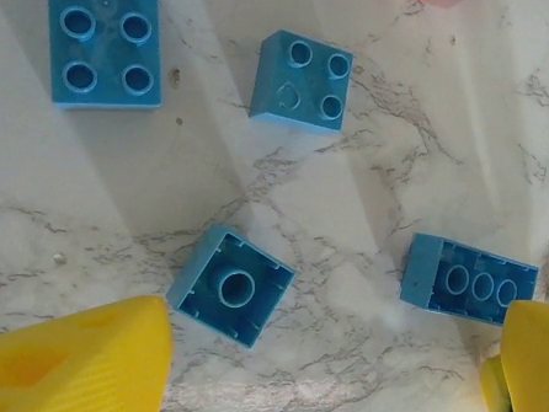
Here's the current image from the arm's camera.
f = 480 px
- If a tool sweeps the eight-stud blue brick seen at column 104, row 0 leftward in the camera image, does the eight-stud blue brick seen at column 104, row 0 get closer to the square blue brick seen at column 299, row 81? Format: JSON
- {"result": "no"}
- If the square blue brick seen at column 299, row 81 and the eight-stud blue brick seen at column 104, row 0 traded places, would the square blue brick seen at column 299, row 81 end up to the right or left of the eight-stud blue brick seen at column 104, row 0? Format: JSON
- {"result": "left"}
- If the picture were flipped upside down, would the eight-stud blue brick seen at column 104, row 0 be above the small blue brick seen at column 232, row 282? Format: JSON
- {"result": "no"}
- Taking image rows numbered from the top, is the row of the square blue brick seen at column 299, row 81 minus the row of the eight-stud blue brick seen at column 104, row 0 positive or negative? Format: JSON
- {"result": "positive"}
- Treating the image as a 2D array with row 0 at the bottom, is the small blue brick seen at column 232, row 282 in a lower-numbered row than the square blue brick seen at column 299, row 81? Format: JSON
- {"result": "yes"}
